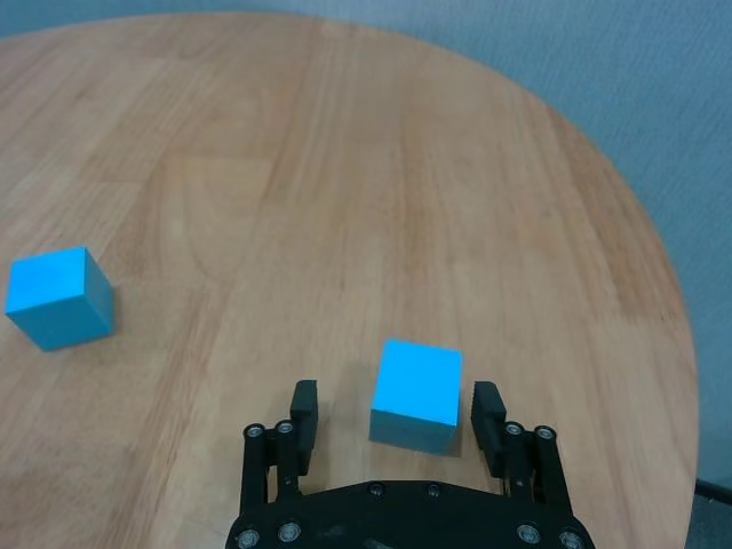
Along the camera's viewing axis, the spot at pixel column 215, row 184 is 281 mm out.
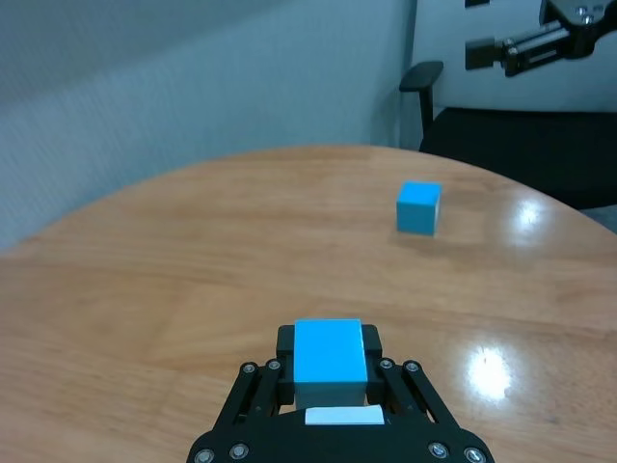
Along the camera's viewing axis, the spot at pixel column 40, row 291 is 327 mm out.
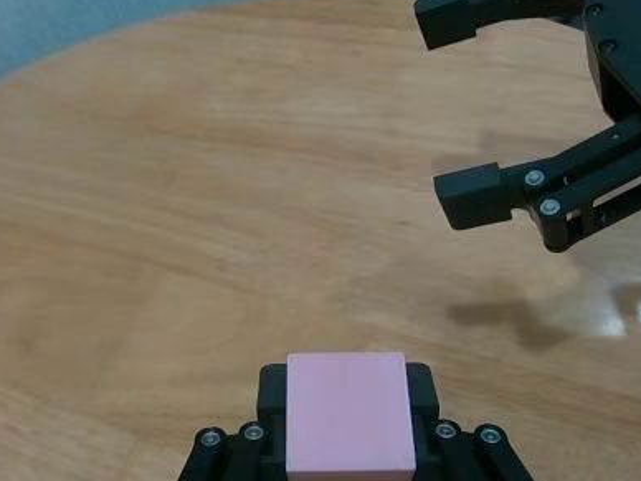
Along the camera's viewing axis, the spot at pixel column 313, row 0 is 424 mm out.
